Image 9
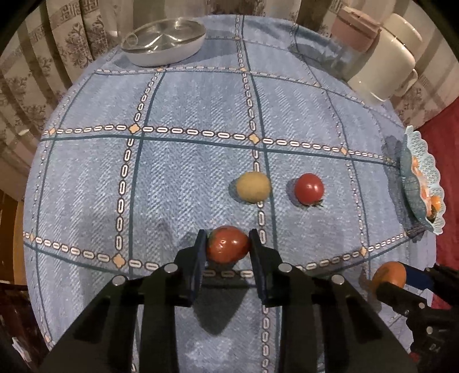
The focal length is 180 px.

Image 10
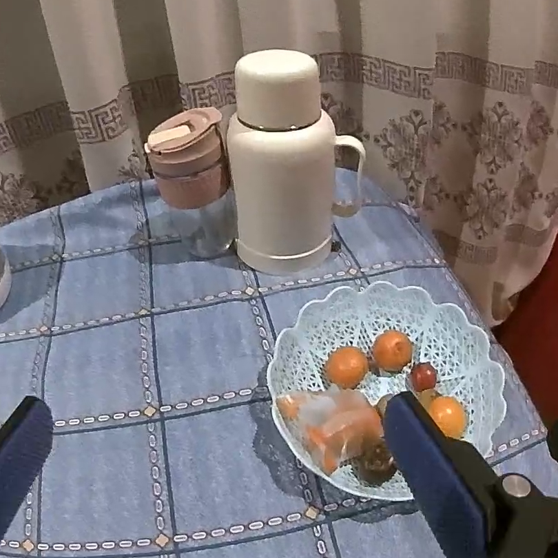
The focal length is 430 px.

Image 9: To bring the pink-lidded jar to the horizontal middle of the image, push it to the left.
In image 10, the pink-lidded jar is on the left.
